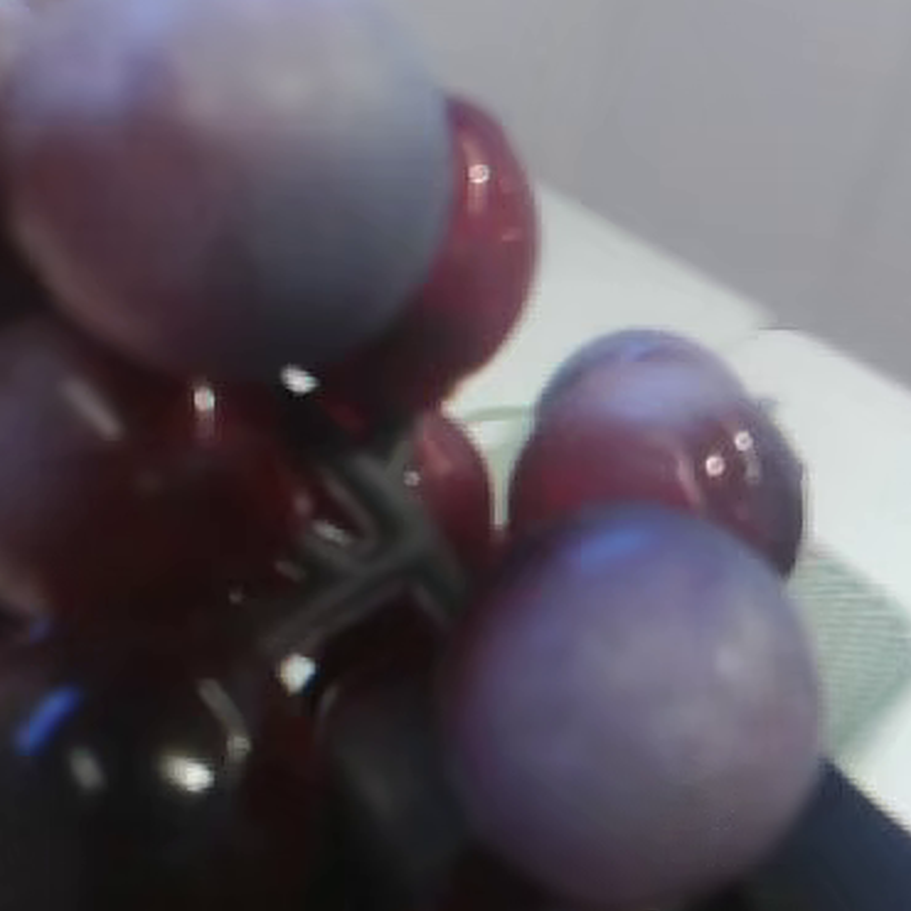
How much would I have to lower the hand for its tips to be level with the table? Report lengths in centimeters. 30.9
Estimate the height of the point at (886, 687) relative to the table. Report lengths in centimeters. 2.5
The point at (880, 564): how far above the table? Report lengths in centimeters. 0.0
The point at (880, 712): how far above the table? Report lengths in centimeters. 1.5
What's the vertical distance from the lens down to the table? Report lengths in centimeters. 39.9
